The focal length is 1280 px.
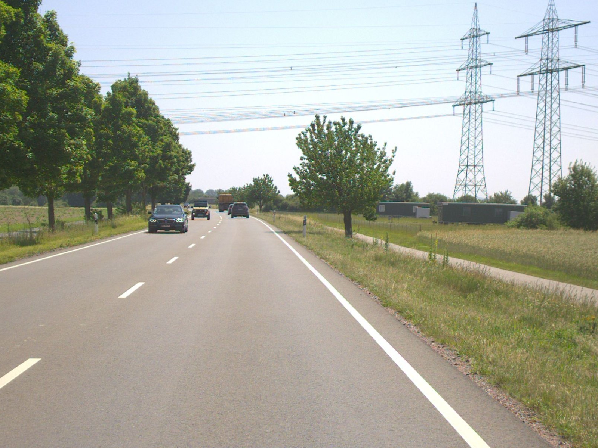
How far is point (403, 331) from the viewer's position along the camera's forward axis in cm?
1548

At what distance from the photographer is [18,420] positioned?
8.98m

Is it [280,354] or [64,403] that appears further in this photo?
[280,354]

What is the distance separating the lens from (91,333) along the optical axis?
49.3ft

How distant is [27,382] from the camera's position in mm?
10983

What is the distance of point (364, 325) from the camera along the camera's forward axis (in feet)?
53.4

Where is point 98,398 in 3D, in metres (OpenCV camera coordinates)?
(-1.58, 1.36, 10.05)

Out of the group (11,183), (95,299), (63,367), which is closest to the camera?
(63,367)

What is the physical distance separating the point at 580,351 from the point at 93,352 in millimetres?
5479

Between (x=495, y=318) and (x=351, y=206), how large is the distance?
5097 cm

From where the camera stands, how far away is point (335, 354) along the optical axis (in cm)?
1306

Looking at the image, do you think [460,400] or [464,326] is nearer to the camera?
[460,400]

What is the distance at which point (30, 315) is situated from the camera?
1707cm

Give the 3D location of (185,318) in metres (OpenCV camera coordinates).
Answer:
(-1.52, 1.25, 17.02)

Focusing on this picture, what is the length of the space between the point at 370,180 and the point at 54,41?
26.9 m

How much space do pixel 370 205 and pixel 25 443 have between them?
61554mm

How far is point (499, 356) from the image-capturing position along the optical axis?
1301 cm

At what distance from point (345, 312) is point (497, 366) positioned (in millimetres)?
5862

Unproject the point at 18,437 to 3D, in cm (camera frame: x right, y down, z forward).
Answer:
(-183, 139, 834)

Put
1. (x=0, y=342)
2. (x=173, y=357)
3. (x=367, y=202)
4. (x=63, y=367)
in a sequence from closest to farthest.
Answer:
(x=63, y=367)
(x=173, y=357)
(x=0, y=342)
(x=367, y=202)

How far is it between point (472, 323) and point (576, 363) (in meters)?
3.81

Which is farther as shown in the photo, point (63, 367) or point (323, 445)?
point (63, 367)

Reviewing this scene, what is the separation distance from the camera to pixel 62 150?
149 feet
